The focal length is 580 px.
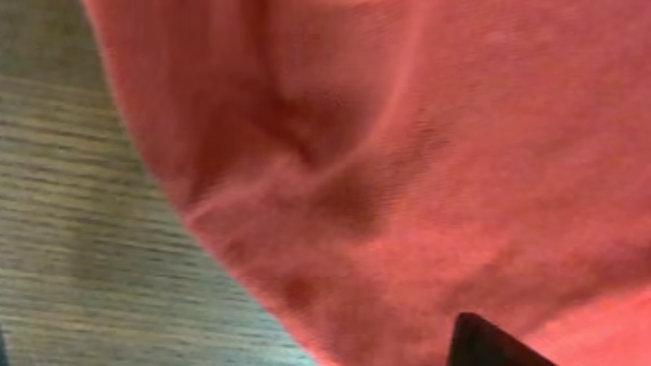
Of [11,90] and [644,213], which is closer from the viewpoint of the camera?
[11,90]

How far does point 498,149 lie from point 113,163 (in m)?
0.07

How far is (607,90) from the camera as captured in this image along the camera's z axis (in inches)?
4.70

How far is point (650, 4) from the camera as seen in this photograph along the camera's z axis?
11.5 centimetres

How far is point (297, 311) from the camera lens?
0.12 m

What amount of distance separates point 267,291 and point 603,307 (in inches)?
2.94

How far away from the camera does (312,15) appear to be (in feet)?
0.32

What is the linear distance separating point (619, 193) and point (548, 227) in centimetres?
1.6

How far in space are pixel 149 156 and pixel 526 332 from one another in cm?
9.0

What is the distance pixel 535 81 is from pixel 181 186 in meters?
0.07

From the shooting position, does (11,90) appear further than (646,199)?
No

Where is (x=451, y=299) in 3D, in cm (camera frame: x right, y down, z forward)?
(2.6, 2.4, 12.9)

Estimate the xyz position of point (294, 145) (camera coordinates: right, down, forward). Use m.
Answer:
(-0.006, -0.007, 0.106)

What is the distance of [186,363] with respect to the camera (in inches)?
4.68

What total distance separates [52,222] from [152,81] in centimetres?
3.2

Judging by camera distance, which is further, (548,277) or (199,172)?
(548,277)

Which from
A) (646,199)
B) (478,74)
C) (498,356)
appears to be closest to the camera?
(498,356)

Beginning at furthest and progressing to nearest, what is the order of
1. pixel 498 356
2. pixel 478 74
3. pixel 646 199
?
pixel 646 199 → pixel 478 74 → pixel 498 356

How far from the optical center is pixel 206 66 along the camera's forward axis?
96 mm

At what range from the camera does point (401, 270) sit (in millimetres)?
123

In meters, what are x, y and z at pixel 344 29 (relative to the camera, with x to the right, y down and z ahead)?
(0.003, -0.027, 0.101)

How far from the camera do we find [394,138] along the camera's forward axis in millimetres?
111

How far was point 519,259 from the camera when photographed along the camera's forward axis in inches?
5.11
